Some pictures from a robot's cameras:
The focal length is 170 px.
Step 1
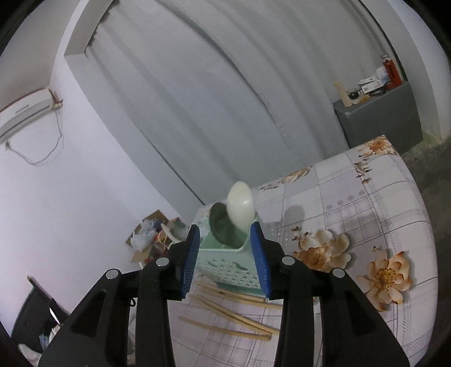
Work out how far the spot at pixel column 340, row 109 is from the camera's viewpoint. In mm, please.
Approximately 756 millimeters

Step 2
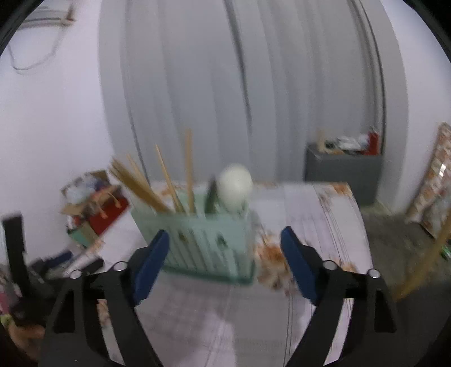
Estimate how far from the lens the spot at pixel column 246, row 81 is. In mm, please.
Approximately 971 millimeters

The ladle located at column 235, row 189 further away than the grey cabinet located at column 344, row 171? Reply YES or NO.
NO

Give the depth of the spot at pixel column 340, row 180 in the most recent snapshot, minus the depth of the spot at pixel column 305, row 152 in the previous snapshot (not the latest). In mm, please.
-149 millimeters

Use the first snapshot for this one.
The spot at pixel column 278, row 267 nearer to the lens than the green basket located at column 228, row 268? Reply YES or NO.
YES

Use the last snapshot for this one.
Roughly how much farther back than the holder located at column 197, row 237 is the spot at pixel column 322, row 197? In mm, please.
Approximately 204 millimeters

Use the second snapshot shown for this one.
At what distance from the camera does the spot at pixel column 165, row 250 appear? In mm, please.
Approximately 104 millimeters

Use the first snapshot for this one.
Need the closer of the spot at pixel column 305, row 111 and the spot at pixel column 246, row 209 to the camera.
The spot at pixel column 246, row 209

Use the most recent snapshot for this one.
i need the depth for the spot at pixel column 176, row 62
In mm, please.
Approximately 1003 millimeters

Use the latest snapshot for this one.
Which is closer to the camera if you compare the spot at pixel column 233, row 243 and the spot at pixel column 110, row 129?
The spot at pixel column 233, row 243

